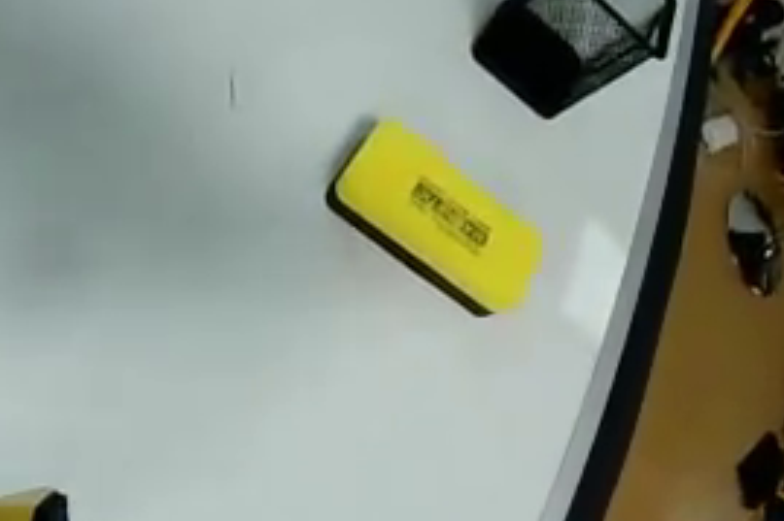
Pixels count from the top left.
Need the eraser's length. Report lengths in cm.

11.3 centimetres

